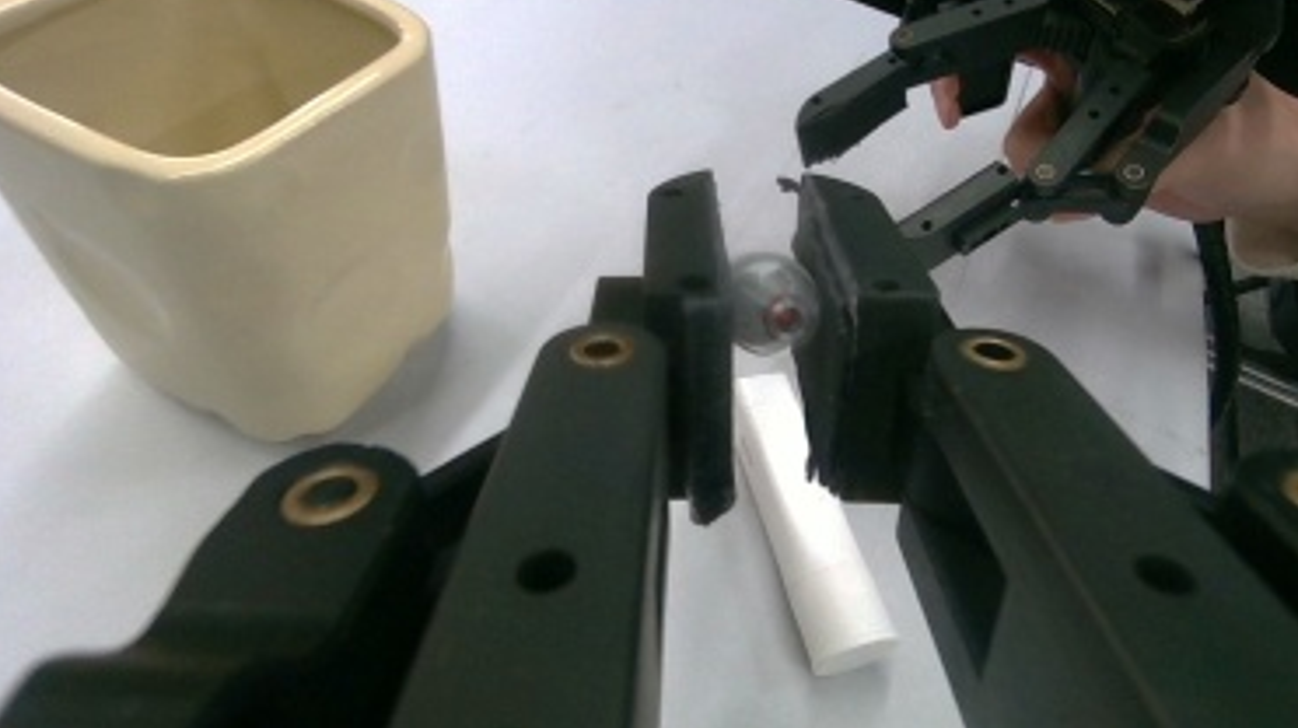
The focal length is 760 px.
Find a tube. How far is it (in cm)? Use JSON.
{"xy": [813, 547], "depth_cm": 21.0}
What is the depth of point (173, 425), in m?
0.22
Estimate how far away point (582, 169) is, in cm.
33.0
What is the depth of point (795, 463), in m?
0.23
